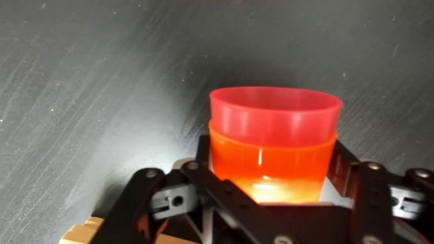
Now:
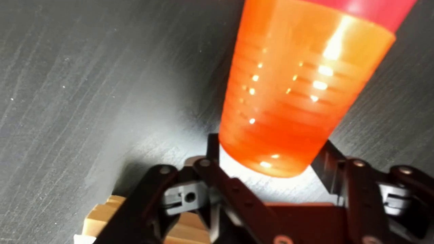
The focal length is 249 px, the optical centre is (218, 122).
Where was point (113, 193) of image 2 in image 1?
[92, 214]
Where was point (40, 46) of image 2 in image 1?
[33, 72]
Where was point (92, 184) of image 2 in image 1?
[72, 205]
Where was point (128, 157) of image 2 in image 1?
[110, 178]
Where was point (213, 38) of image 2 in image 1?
[195, 69]
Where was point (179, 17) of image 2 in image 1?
[165, 49]
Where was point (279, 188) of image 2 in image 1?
hidden
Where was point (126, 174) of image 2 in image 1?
[106, 196]
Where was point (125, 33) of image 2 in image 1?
[114, 62]
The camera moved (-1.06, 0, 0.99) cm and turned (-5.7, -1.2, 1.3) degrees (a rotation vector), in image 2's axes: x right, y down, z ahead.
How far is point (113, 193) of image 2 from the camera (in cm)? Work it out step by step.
In image 1: (92, 214)
Lens distortion: small
Corrected for the turn = (92, 214) rotated by (5.7, 1.2, -1.3) degrees = (104, 189)
Disparity in x = 104 − 113 = -9 px, too small to triangulate
Estimated depth ≈ 18.9 cm
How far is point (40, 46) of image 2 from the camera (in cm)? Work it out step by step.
In image 1: (33, 72)
Lens distortion: small
Corrected for the turn = (33, 72) rotated by (5.7, 1.2, -1.3) degrees = (35, 51)
Disparity in x = 35 − 40 = -5 px, too small to triangulate
Estimated depth ≈ 16.2 cm
